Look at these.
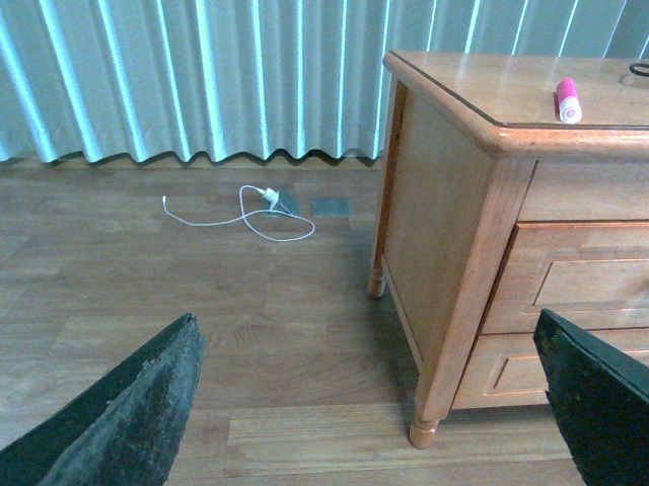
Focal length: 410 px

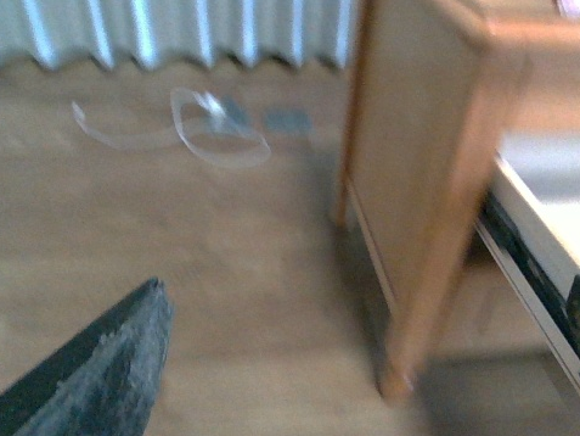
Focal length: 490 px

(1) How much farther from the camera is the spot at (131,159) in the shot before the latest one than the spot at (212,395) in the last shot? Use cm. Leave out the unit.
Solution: 88.6
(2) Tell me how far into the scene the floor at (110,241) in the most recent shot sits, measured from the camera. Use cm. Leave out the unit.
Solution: 88.9
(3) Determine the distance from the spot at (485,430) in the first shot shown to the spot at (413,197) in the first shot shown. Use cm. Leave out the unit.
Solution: 40.0
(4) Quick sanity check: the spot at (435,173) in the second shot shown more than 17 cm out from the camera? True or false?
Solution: true
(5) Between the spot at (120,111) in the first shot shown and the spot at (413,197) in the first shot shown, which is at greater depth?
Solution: spot at (120,111) in the first shot shown
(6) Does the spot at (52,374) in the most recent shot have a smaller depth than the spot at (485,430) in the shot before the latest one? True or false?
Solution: true
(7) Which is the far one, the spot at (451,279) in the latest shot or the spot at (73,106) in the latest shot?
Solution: spot at (73,106) in the latest shot
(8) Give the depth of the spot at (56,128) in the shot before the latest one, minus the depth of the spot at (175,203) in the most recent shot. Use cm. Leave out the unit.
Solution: 47.4
